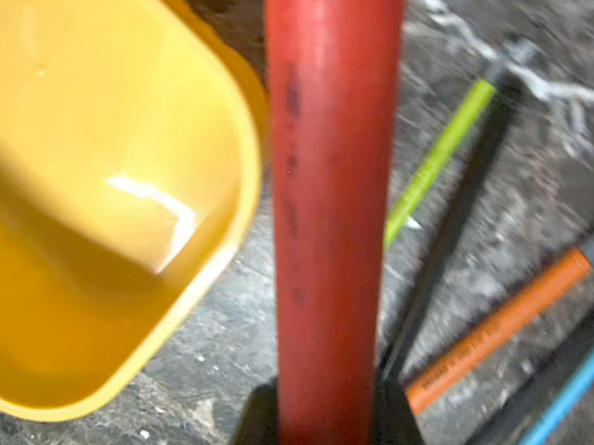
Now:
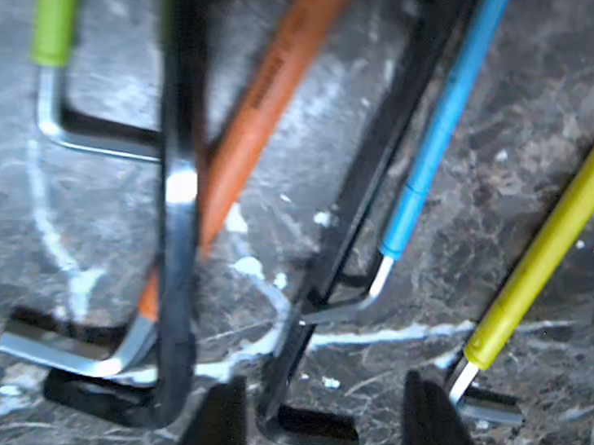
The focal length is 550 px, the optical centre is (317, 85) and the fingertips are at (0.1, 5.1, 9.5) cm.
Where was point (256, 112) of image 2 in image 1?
[424, 388]
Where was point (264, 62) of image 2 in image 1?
[436, 364]
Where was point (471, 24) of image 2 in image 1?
[560, 392]
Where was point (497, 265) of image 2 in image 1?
out of view
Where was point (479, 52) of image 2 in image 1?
[562, 410]
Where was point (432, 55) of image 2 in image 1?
[532, 400]
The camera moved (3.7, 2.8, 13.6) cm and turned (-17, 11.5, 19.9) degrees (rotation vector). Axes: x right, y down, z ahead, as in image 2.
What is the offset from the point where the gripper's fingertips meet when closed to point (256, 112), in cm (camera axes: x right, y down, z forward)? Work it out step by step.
Same point in image 1: (424, 388)
Lens distortion: small, but non-square pixels can throw off triangulation
Depth ≈ 13.4 cm
Right of the camera = (x - centre x) × depth / focal length = (256 - 317) × 13.4 / 550 = -1.5 cm
Down from the camera = (y - centre y) × depth / focal length = (112 - 85) × 13.4 / 550 = 0.7 cm
From the fingertips = (right, down, depth) - fingertips = (-1.5, 0.7, 13.4) - (0.1, 5.1, 9.5) = (-1.6, -4.4, 3.9) cm
Between the fingers? no
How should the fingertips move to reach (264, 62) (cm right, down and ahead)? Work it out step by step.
Same point in image 1: (436, 364)
Lens distortion: small, but non-square pixels can throw off triangulation
Depth ≈ 13.1 cm
Right of the camera = (x - centre x) × depth / focal length = (264 - 317) × 13.1 / 550 = -1.3 cm
Down from the camera = (y - centre y) × depth / focal length = (62 - 85) × 13.1 / 550 = -0.5 cm
From the fingertips = (right, down, depth) - fingertips = (-1.3, -0.5, 13.1) - (0.1, 5.1, 9.5) = (-1.4, -5.6, 3.6) cm
Between the fingers? no
